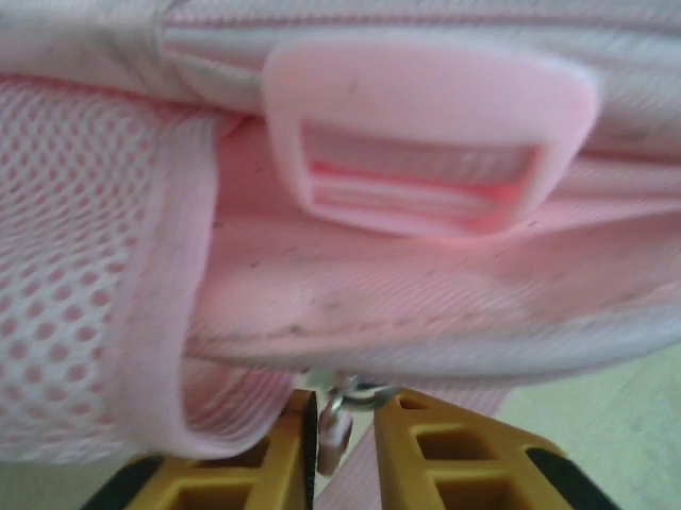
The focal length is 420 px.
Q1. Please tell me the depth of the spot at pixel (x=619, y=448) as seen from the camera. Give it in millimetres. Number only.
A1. 240

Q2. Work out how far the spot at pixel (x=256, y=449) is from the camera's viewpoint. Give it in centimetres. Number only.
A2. 6.7

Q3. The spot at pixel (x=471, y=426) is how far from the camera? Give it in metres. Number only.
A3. 0.070

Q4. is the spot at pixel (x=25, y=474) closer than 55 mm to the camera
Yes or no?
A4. no

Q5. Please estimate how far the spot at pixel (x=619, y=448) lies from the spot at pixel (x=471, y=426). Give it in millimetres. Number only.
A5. 237

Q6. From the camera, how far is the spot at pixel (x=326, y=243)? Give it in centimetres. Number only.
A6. 6.1

